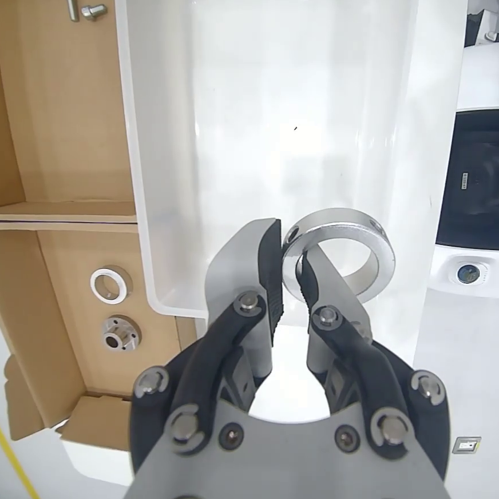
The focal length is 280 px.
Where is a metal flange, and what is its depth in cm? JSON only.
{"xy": [118, 334], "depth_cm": 35.7}
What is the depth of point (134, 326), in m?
0.363
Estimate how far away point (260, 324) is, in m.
0.085
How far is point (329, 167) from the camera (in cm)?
28.4
